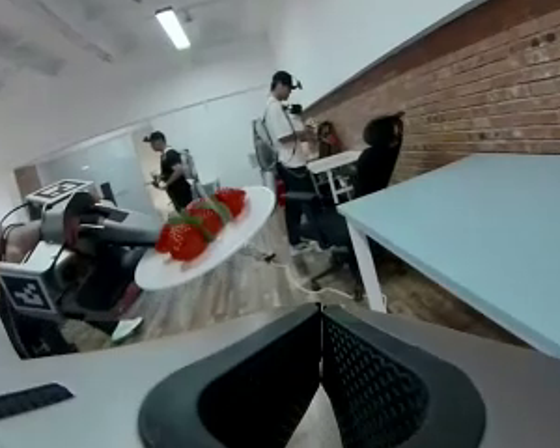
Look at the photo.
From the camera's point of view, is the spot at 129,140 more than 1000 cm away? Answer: no
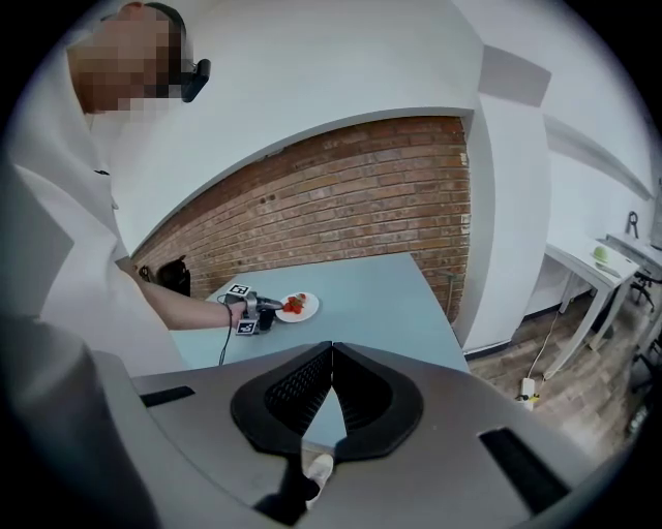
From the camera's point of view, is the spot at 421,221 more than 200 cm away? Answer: no
